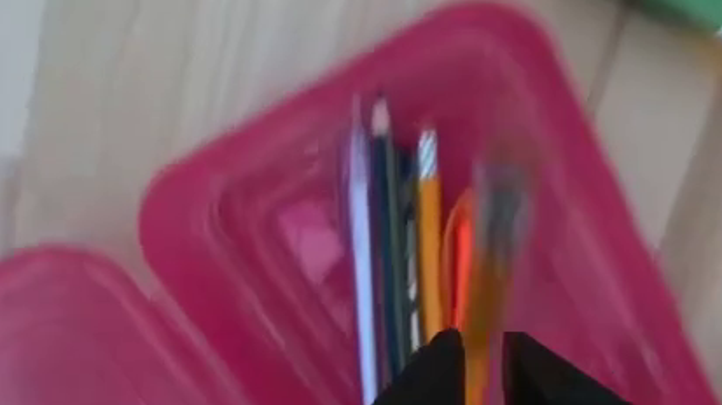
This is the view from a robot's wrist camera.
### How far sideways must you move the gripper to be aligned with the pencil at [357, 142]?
The horizontal offset in the image from the tool tip to the pencil at [357, 142] is 37 millimetres left.

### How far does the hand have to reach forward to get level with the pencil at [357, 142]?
Projected onto the approach axis, the distance from the fingertips to the pencil at [357, 142] comes to 103 millimetres.

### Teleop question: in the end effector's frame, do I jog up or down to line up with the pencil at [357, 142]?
In the gripper's own frame, pointing straight at the pencil at [357, 142] requires the gripper to move up.

